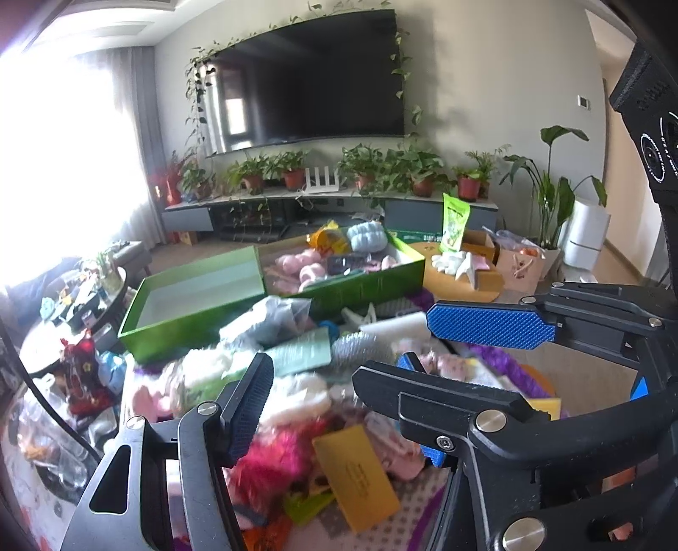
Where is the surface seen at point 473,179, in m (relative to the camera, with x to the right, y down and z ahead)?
(0.754, -0.606, 1.212)

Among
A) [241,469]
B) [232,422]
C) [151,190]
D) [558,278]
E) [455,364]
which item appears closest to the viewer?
[232,422]

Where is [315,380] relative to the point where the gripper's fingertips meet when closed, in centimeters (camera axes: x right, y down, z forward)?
(-2.0, 5.1, 10.7)

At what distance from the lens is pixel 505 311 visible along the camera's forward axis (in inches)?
3.54

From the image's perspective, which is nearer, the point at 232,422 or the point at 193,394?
the point at 232,422

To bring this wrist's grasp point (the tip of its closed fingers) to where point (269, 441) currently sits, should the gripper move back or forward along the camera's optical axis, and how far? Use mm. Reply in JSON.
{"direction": "forward", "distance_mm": 60}

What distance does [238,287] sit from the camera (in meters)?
0.528

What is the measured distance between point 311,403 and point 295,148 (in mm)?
1830

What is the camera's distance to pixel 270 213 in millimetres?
1758

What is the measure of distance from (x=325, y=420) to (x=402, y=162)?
140.9cm

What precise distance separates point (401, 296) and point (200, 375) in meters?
0.349

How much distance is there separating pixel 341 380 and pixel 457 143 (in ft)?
5.448

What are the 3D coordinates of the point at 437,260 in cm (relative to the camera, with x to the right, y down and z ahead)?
(31.0, -9.1, 76.0)

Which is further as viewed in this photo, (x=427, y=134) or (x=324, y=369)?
(x=427, y=134)

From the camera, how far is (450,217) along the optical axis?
795 mm

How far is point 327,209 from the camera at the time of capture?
187.8 centimetres

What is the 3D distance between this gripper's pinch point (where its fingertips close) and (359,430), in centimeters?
12.6

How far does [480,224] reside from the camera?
132.8 centimetres

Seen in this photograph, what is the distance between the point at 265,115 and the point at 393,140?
0.927 m

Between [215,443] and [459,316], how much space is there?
10.5cm

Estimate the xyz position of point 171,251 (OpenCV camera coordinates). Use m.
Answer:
(-1.580, -0.369, 2.122)

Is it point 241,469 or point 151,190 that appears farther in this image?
point 151,190

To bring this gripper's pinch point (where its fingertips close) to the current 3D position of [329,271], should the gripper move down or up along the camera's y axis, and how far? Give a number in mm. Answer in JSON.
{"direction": "up", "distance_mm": 71}

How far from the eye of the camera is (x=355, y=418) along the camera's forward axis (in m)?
0.246

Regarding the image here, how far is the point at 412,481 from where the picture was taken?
0.680 feet

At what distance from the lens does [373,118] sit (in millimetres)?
1353

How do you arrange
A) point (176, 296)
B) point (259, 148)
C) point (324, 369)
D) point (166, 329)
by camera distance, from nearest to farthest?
point (324, 369) → point (166, 329) → point (176, 296) → point (259, 148)
